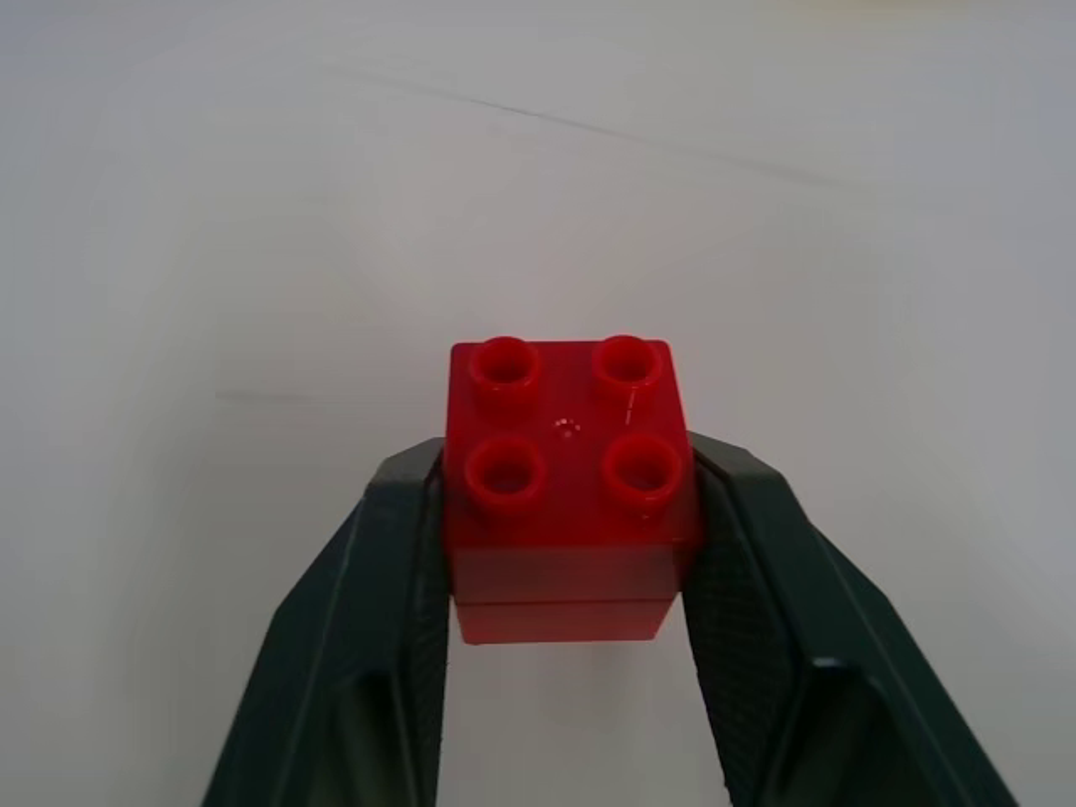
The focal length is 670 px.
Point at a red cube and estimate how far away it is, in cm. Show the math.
Position in the image: (567, 488)
Opposite edges: (446, 491), (695, 486)
Size in the image = √((695 − 446)² + (491 − 486)²) = 249 px
Real size ≈ 2.9 cm
Distance = focal length × real size ÷ size in the image = 670 × 2.9 ÷ 249 = 7.8 cm
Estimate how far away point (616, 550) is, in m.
0.075
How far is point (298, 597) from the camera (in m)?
0.063
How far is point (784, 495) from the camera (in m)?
0.071
